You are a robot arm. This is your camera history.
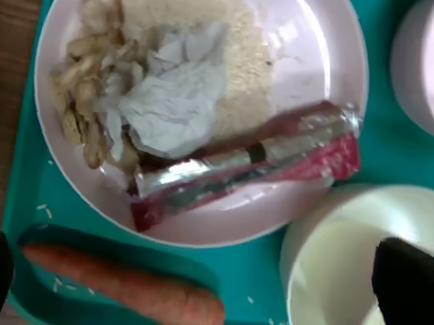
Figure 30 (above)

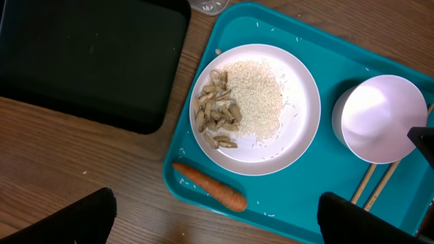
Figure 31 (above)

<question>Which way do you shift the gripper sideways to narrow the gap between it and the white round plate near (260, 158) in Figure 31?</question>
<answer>Right.</answer>
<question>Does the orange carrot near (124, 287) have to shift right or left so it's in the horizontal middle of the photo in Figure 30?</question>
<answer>Right.</answer>
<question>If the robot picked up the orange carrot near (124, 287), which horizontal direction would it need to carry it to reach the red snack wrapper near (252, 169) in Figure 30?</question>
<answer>Right.</answer>
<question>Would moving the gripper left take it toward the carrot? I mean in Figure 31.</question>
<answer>No.</answer>
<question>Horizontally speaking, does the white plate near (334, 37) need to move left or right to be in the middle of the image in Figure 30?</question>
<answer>Left.</answer>
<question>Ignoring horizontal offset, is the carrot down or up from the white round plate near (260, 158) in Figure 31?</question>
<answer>Down.</answer>
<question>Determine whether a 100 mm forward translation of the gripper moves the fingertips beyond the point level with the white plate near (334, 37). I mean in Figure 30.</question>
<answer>No.</answer>
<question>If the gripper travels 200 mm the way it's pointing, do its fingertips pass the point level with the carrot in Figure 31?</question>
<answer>Yes.</answer>
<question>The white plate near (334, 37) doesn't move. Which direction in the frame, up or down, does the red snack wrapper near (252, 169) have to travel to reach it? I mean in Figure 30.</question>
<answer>Up.</answer>
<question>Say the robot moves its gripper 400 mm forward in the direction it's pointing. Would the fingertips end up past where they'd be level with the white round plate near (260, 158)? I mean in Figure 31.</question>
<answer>Yes.</answer>
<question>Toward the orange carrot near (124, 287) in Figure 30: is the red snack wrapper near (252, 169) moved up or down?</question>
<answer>Down.</answer>
